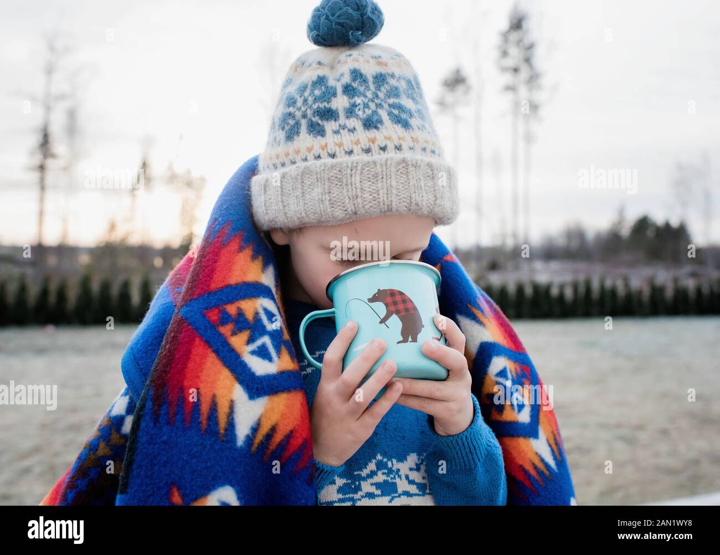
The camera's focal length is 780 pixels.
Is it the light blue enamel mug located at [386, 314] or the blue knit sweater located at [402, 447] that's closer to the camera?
the light blue enamel mug
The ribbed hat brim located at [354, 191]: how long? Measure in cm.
19.6 cm
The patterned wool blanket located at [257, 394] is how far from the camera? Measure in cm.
69.3 cm
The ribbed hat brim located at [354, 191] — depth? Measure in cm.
73.3 cm
